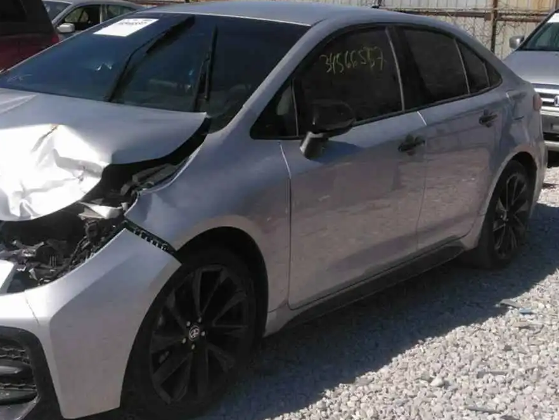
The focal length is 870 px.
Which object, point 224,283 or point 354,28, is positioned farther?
point 354,28

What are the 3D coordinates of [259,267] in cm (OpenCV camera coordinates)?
(-9, 23, 363)

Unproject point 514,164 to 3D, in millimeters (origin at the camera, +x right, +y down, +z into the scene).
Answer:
(1451, -294, 5640)

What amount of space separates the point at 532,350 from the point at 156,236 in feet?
7.39

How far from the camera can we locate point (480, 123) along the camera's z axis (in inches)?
202

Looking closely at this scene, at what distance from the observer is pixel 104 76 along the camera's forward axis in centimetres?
410

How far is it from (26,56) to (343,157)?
4.54 metres

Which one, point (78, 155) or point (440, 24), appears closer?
point (78, 155)

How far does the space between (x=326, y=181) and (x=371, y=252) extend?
597 mm

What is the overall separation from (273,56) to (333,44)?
0.38m

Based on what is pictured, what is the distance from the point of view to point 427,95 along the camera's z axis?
15.9 feet

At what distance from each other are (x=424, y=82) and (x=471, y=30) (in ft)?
38.1

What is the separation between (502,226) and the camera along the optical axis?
5.63 meters

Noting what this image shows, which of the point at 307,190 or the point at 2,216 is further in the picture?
the point at 307,190

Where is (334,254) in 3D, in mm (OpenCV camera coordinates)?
(243, 196, 4032)

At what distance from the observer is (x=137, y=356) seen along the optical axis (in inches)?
123

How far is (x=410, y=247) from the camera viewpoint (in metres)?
4.67

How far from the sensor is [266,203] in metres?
3.56

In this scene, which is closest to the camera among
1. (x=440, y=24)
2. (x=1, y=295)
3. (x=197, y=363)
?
(x=1, y=295)

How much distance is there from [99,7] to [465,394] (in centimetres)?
964

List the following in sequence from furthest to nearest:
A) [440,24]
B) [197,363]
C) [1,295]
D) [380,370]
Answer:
1. [440,24]
2. [380,370]
3. [197,363]
4. [1,295]

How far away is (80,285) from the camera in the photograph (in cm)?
291

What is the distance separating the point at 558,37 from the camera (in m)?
9.83
